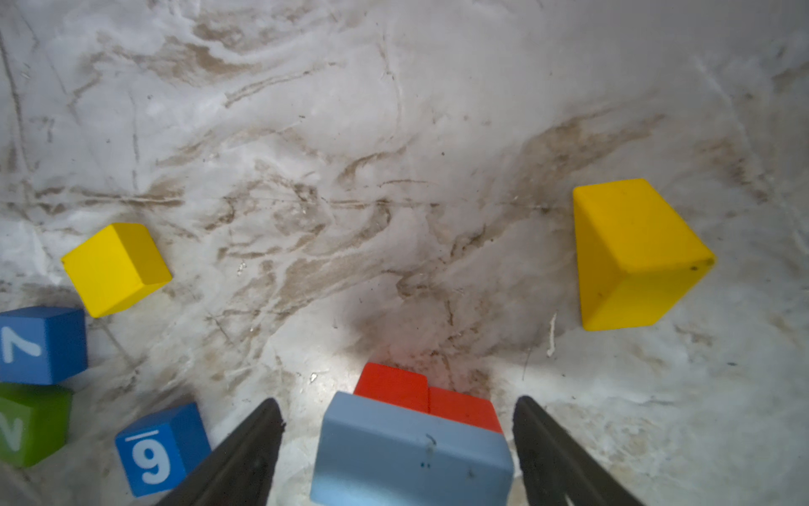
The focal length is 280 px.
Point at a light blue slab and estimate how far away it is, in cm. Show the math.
Position in the image: (411, 451)
Endpoints: (318, 446), (512, 481)
Apparent span = √((512 − 318)² + (481 − 446)²) = 197 px
Actual span ≈ 6.0 cm
Distance = focal length × actual span / apparent span = 280 × 6.0 / 197 = 8.5 cm
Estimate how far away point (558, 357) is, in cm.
12.5
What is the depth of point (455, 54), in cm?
12.0
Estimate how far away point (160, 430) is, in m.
0.128
